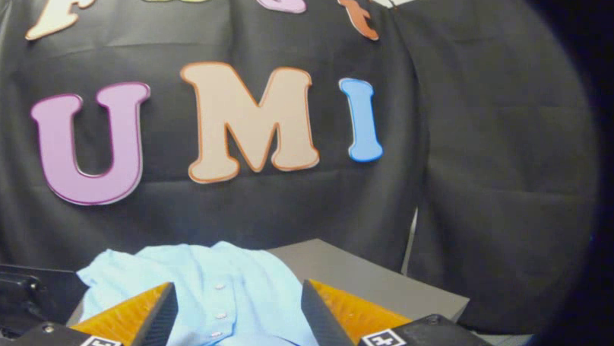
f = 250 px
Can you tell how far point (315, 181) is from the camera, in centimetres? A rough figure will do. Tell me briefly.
Looking through the camera, point (315, 181) is about 64 centimetres away.

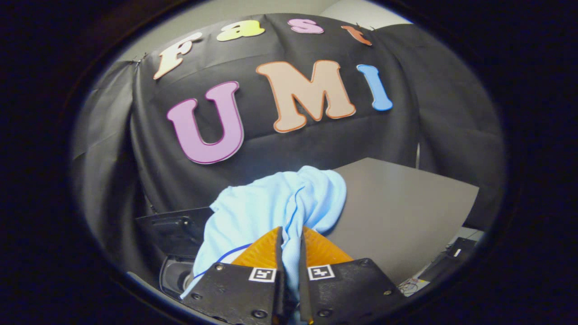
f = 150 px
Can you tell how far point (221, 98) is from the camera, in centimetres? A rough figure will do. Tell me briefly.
Looking through the camera, point (221, 98) is about 41 centimetres away.

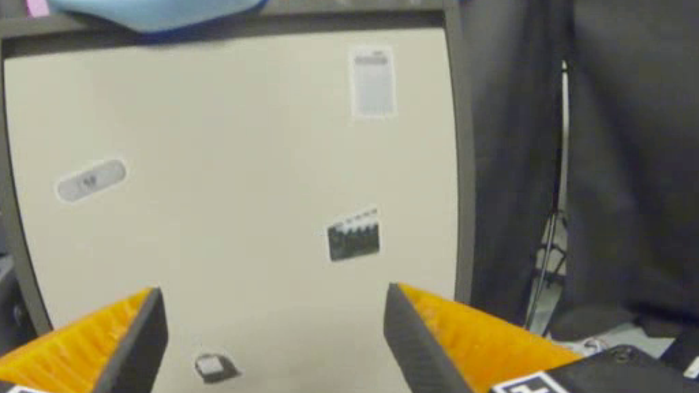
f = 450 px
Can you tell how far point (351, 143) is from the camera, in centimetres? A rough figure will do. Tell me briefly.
Looking through the camera, point (351, 143) is about 29 centimetres away.

